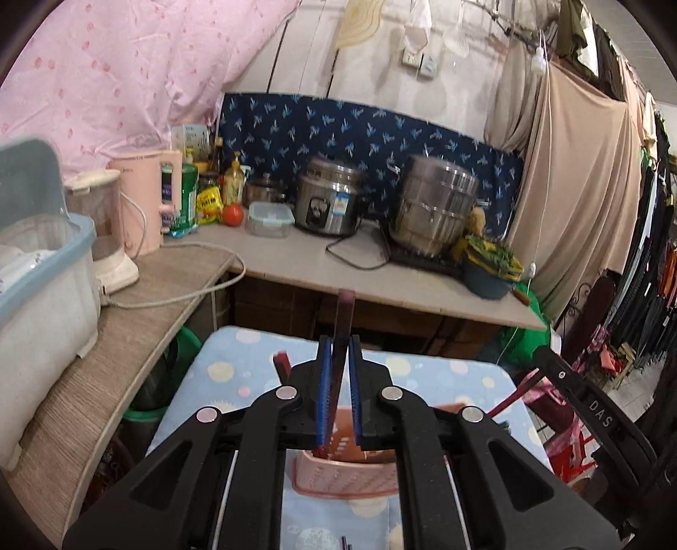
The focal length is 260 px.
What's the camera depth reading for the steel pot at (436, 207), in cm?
75.8 cm.
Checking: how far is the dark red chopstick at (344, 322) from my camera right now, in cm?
11.0 cm.
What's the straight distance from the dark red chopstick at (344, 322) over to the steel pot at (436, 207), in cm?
75.1 cm.
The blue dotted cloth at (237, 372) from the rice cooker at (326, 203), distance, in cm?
61.2 cm.
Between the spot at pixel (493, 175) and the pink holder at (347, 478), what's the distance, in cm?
124.3 cm.
